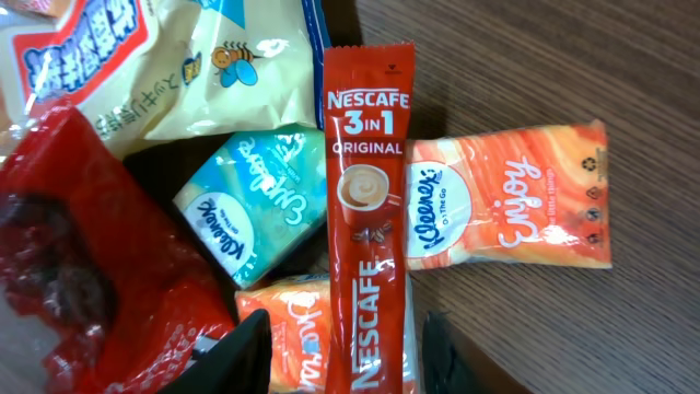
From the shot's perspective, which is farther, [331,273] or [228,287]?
[228,287]

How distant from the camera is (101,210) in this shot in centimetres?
13.6

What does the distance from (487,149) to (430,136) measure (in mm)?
37

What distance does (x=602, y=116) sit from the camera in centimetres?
14.9

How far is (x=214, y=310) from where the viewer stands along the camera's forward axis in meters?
0.153

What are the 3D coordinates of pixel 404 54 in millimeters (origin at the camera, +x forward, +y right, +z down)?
(133, 22, -53)

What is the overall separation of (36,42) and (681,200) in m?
0.297

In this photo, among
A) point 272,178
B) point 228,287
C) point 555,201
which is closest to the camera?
point 555,201

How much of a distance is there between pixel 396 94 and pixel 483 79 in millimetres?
53

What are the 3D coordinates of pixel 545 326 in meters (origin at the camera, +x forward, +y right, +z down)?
(0.155, 0.087, 0.057)

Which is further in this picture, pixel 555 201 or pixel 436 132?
pixel 436 132

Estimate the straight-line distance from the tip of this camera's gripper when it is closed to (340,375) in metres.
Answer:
0.052

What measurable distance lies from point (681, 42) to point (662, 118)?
31mm

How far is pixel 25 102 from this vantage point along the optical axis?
165 millimetres

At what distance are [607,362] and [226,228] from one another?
0.569 ft

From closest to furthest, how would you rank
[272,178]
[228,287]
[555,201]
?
[555,201] < [272,178] < [228,287]

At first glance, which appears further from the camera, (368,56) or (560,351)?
(560,351)

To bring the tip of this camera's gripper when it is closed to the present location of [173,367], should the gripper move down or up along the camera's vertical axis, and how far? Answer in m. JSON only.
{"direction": "down", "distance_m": 0.035}

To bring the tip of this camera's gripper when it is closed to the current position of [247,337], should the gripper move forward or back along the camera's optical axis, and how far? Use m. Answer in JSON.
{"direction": "back", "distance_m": 0.020}

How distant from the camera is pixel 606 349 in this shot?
5.90 inches

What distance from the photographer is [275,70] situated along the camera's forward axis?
138 mm

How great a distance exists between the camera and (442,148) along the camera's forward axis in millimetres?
135

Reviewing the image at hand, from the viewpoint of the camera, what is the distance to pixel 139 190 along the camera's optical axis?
0.493ft

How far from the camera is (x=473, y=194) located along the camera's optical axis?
0.130 metres

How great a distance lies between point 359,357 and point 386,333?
0.014 metres

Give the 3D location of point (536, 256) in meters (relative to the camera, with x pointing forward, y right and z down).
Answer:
(0.129, 0.069, 0.022)

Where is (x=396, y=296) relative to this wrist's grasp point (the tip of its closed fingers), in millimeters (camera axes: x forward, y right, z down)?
(40, 19, 3)
